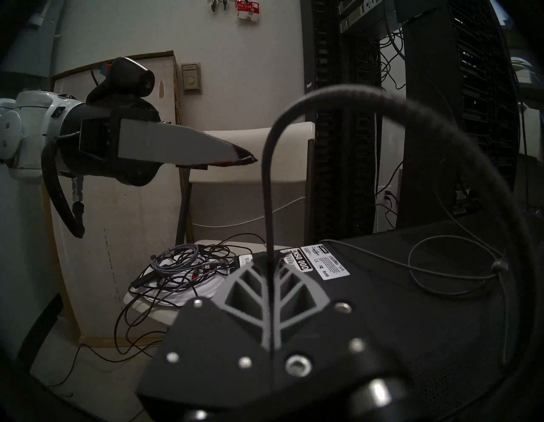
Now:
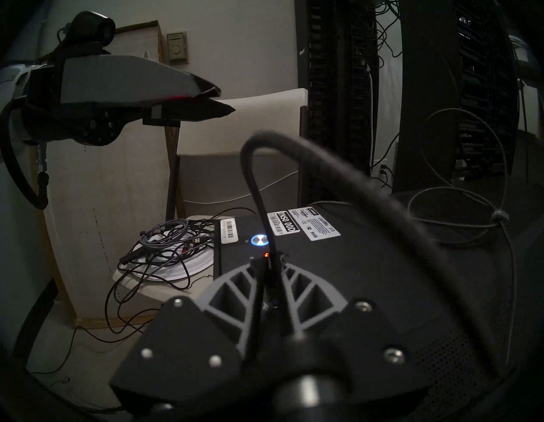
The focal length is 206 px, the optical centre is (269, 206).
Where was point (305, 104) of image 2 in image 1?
[313, 137]
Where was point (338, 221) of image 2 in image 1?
[347, 260]
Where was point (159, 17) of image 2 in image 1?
[173, 47]
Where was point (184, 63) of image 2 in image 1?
[198, 94]
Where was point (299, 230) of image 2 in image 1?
[312, 268]
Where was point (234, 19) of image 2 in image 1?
[245, 53]
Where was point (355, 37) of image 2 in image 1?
[360, 70]
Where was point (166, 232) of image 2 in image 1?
[176, 257]
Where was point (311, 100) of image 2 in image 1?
[318, 131]
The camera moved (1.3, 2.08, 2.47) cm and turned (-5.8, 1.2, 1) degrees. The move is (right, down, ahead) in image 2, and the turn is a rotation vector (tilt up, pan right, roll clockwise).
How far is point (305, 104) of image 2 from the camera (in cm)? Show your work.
Same point in image 1: (313, 137)
Lens distortion: small
Corrected for the turn = (313, 137) rotated by (5.8, -1.2, -1) degrees = (309, 113)
Parallax in y = 113 - 104 = 9 px, too small to triangulate
Depth by eye ≈ 61.6 cm
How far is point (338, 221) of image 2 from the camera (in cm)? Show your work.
Same point in image 1: (347, 260)
Lens distortion: small
Corrected for the turn = (347, 260) rotated by (5.8, -1.2, -1) degrees = (341, 237)
Parallax in y = 237 - 221 = 16 px
Pixels from centre = 237 - 206 = 31 px
Depth = (focal length · move down - pixels from centre · move ahead) / parallax = (206 · 2.08 - 31 · 2.47) / 16 = (428.48 - 76.57) / 16 = 351.91 / 16 = 22.0 cm
